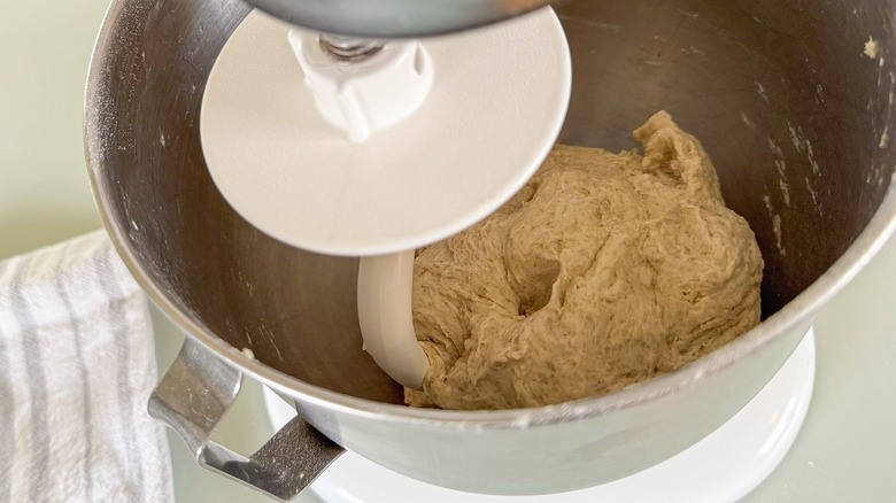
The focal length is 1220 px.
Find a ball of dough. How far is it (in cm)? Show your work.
Location: (588, 280)
Edges: (406, 391), (733, 211)
Apparent size = sqrt((733 - 406)^2 + (391 - 211)^2) = 373 px
Actual size: about 11.8 cm
Distance = focal length * actual size / apparent size = 1220 * 11.8 / 373 = 38.6 cm
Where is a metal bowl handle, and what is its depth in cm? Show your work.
Location: (203, 413)
Edges: (162, 377), (311, 480)
Apparent size = sqrt((311 - 162)^2 + (480 - 377)^2) = 181 px
Actual size: about 4.9 cm
Distance = focal length * actual size / apparent size = 1220 * 4.9 / 181 = 33.0 cm
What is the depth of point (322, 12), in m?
0.246
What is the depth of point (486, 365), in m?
0.369
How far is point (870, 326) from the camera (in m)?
0.405
